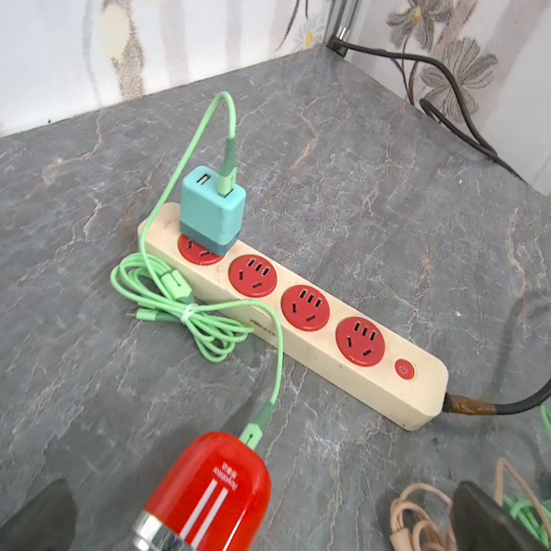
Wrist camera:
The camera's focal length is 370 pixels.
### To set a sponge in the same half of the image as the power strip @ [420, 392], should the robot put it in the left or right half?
right

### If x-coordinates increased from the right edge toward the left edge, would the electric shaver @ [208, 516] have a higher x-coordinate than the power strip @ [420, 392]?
yes

